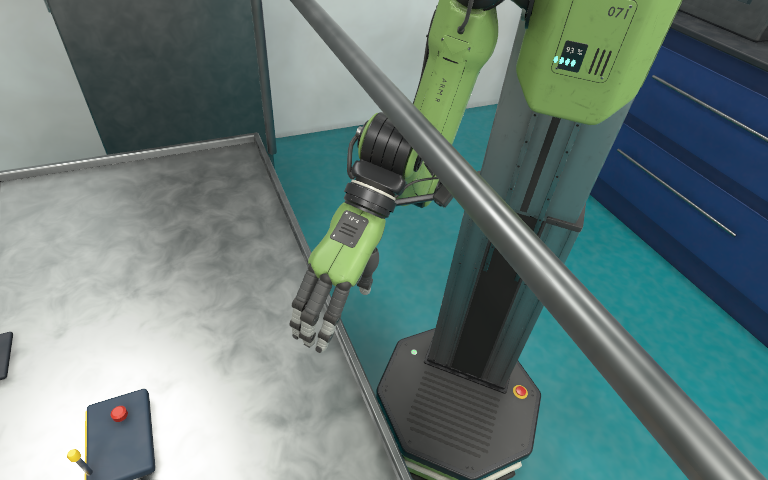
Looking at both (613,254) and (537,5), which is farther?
(613,254)

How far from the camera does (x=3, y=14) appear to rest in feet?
6.701

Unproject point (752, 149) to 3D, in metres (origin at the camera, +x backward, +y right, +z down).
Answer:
(-1.904, 1.492, -0.366)

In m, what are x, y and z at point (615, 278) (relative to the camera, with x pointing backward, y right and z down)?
(-2.285, 1.125, 0.187)

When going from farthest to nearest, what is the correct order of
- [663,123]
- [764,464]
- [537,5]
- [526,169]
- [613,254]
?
[613,254]
[663,123]
[764,464]
[526,169]
[537,5]

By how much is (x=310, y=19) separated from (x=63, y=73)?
2.217 m

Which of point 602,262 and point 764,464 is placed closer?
point 764,464

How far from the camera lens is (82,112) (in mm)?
2426

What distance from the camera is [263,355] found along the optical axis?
2.839ft

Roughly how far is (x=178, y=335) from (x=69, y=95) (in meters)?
2.091

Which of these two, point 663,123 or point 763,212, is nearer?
point 763,212

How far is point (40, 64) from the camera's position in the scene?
2216 millimetres

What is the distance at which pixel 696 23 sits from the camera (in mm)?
2073

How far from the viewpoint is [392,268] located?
222.8 centimetres

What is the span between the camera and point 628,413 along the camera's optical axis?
5.812ft

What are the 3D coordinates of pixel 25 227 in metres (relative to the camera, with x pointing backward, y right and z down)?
(-1.059, -0.807, -0.028)

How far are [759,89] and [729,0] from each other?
44.0 cm

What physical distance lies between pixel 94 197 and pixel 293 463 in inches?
32.93

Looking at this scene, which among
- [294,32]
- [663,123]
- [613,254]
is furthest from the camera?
[294,32]

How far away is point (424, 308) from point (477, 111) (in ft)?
6.249

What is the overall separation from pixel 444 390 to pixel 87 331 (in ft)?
3.378

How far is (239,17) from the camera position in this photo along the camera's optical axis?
1.630 metres

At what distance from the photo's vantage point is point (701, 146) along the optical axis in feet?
6.860
